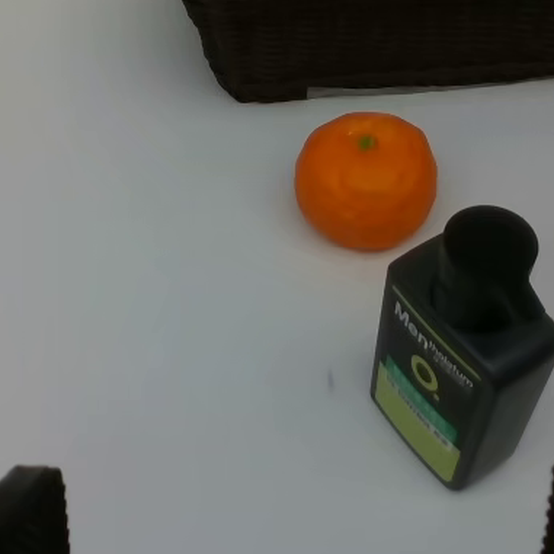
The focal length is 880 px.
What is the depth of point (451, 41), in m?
0.51
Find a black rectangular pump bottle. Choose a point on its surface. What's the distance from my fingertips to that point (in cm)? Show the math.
Where the fingertips would meet: pixel (305, 490), depth ≈ 12.4 cm
Black rectangular pump bottle: pixel (468, 342), depth ≈ 31.5 cm
Ahead = object depth − fingertip depth = 31.5 − 12.4 = 19.1 cm
Right of the fingertips ≈ 6.4 cm
Down from the fingertips ≈ -0.6 cm
Straight-line distance = √(ahead² + right² + down²) = √(19.1² + 6.4² + (-0.6)²) = 20.2 cm
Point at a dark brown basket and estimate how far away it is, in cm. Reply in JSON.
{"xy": [300, 7], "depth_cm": 47.2}
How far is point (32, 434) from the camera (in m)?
0.40
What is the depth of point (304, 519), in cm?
37.9
